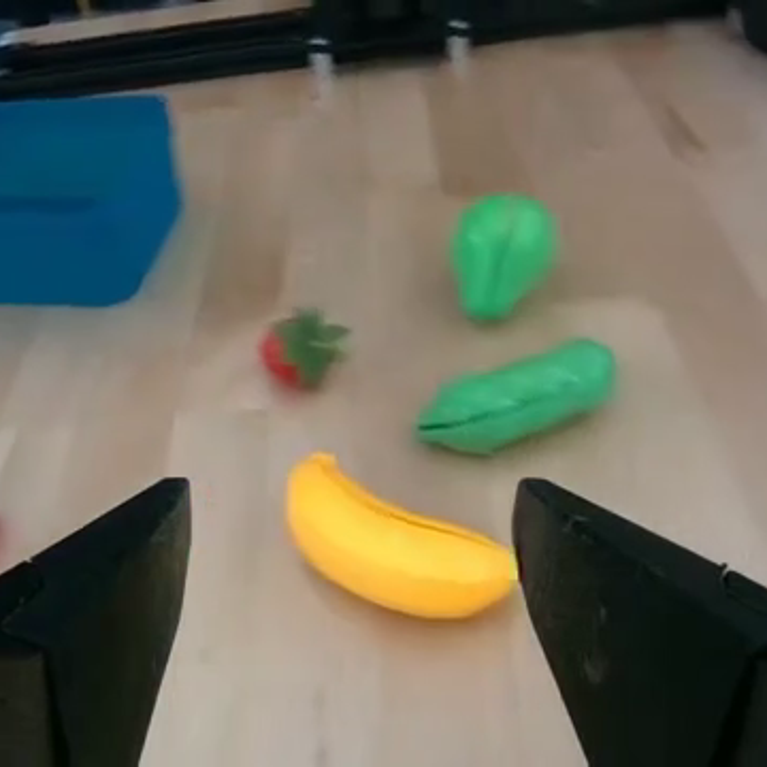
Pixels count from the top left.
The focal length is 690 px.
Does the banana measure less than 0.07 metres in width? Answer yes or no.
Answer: Yes.
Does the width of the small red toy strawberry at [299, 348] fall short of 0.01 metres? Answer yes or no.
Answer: No.
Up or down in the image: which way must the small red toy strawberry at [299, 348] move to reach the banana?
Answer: Down.
